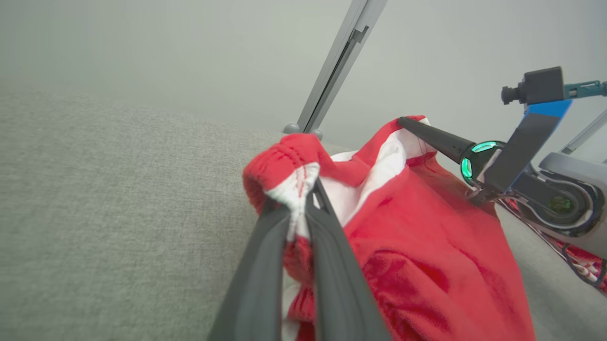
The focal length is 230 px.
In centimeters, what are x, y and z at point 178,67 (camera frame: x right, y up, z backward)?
(-24.6, 19.0, -45.4)

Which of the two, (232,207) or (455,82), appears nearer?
(232,207)

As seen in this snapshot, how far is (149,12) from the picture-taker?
0.388m

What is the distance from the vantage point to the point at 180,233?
0.126 m

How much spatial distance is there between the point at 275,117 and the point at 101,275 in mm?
503

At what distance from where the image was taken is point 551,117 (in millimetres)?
164

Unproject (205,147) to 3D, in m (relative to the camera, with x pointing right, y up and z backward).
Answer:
(-0.083, 0.014, -0.198)

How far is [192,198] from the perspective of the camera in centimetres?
14.8

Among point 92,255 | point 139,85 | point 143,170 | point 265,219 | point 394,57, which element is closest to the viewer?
point 265,219

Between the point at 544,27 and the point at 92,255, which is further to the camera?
the point at 544,27

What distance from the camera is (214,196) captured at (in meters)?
0.155

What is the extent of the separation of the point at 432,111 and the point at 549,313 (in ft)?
1.849

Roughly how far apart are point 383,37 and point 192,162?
19.67 inches

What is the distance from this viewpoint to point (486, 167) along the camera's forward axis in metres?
0.201

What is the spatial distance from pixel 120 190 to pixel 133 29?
0.413m

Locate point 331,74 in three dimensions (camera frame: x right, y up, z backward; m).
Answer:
(0.067, 0.209, -0.545)

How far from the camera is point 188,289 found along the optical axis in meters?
0.106

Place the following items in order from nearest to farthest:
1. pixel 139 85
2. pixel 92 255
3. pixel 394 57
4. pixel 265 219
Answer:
pixel 265 219 < pixel 92 255 < pixel 139 85 < pixel 394 57

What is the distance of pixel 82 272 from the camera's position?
0.313 feet

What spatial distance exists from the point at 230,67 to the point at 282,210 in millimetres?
471

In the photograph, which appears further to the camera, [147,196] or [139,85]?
[139,85]

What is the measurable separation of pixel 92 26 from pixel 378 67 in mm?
564

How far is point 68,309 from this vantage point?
3.31 inches
